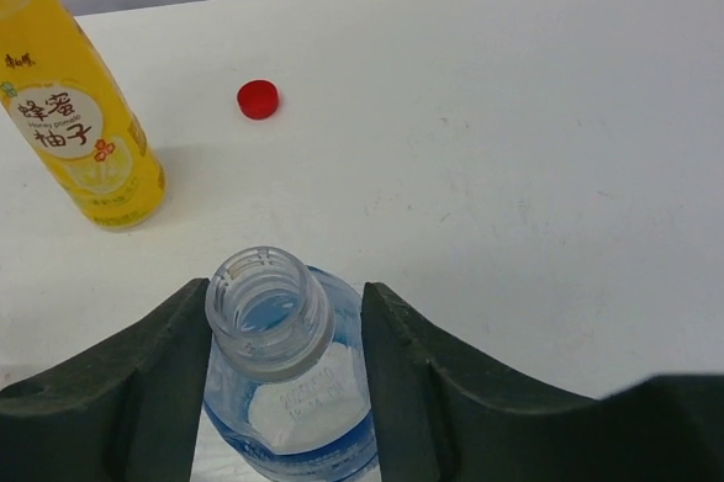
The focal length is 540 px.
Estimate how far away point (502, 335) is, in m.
0.320
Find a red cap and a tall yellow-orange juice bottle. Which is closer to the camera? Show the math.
Red cap: at (259, 94), depth ≈ 42.4 cm
Tall yellow-orange juice bottle: at (48, 73), depth ≈ 27.2 cm
Compare the depths: 27.2 < 42.4
Closer to the camera: tall yellow-orange juice bottle
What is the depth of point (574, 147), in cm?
37.6
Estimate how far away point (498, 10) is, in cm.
44.6
